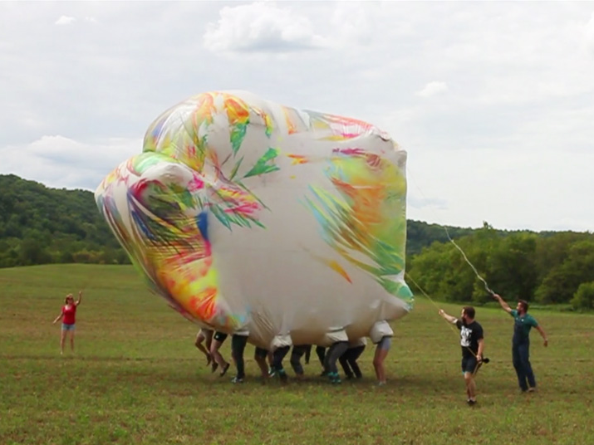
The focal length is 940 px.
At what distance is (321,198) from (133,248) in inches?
143

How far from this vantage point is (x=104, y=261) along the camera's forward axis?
7582 centimetres

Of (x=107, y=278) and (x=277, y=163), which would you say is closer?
(x=277, y=163)

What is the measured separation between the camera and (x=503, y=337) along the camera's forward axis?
111 feet

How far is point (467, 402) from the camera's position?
15514 mm

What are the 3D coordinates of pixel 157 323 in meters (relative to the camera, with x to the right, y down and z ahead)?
(-5.77, 4.17, 38.85)

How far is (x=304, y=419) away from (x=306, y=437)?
1.39 meters

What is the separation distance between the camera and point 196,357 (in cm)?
2403

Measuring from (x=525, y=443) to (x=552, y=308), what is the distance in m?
60.7

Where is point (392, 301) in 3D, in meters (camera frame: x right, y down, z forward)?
(1.88, 1.56, 18.48)

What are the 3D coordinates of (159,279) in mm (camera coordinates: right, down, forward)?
(-2427, 1008, 16642)

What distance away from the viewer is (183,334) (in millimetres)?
33596

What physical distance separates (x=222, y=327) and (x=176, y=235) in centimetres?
185

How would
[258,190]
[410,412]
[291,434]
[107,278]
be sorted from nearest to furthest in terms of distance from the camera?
1. [291,434]
2. [410,412]
3. [258,190]
4. [107,278]

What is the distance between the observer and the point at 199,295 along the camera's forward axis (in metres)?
16.5

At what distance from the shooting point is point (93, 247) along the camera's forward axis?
7388cm

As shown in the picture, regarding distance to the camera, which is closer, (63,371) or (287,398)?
(287,398)

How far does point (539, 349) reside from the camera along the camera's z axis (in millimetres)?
28481

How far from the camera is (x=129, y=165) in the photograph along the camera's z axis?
1685 centimetres

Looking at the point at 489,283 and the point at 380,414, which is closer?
the point at 380,414

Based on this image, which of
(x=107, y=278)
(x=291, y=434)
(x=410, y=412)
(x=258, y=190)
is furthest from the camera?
(x=107, y=278)

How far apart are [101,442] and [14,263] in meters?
70.6

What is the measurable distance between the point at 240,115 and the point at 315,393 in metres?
5.16
